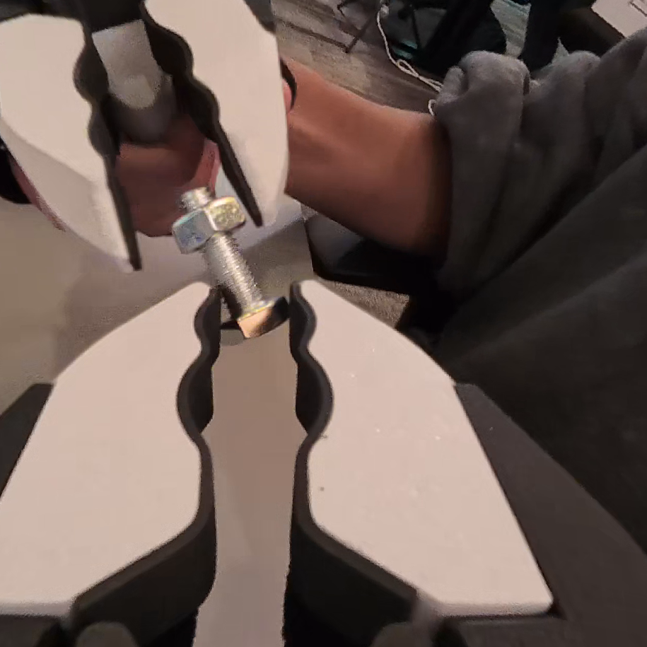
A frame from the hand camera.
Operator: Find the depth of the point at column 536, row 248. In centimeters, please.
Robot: 38.0 cm
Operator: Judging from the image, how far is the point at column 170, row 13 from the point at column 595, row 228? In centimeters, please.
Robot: 27.9 cm
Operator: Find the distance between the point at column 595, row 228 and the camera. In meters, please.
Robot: 0.351 m
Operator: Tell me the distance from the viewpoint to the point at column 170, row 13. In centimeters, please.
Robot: 15.9 cm
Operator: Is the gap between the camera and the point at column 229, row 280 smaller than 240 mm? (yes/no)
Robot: yes
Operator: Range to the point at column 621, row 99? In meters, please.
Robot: 0.367 m
